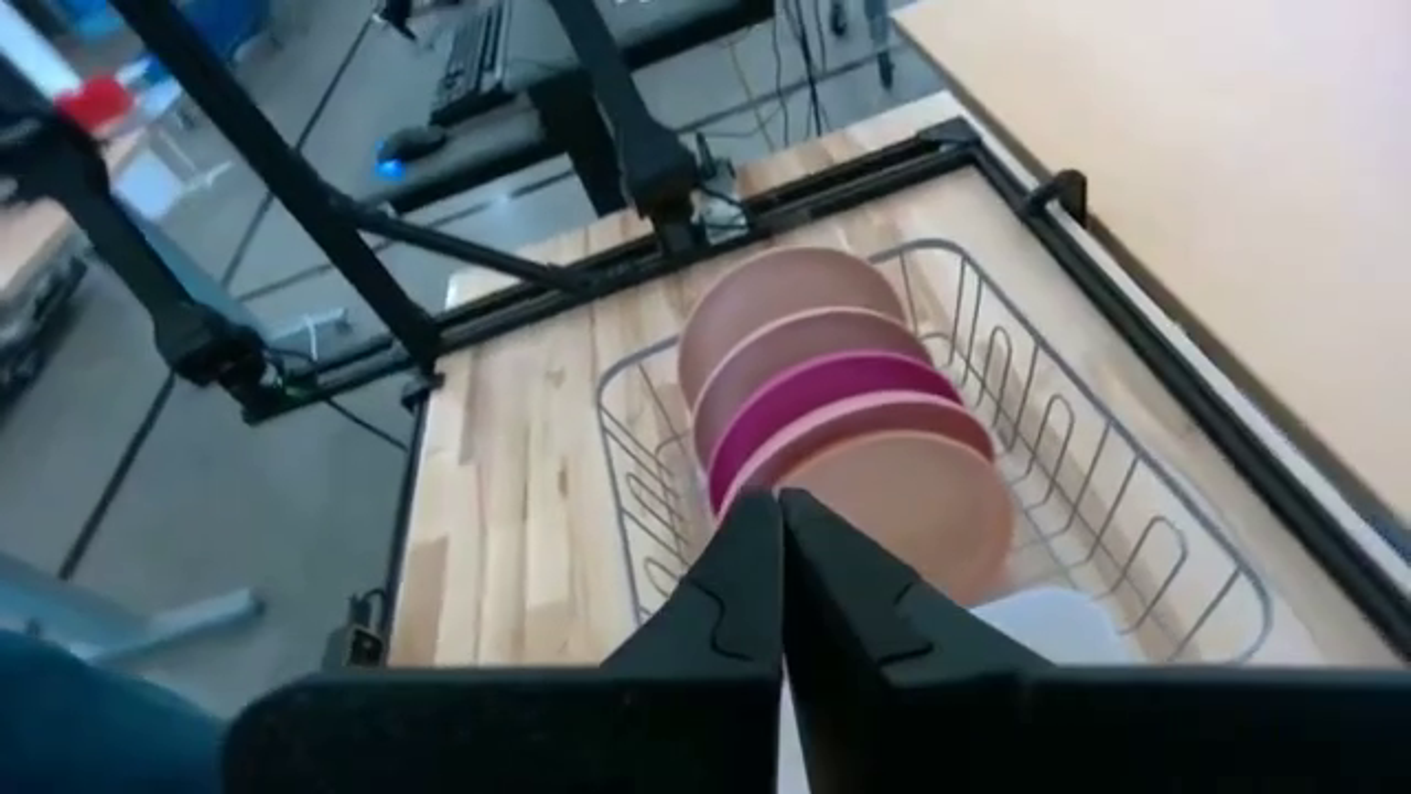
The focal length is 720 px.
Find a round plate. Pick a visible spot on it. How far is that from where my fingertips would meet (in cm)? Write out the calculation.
Where the fingertips would meet: pixel (782, 524), depth ≈ 10.9 cm
Round plate: pixel (785, 283), depth ≈ 54.8 cm
Forward = object depth - fingertip depth = 54.8 - 10.9 = 43.9 cm
Right of the fingertips ≈ 4.5 cm
Down from the fingertips ≈ -11.0 cm
Distance = √(forward² + right² + down²) = √(43.9² + 4.5² + (-11.0)²) = 45.5 cm
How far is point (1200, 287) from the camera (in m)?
0.67
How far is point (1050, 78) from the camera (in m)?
0.97
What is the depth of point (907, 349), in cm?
50.9
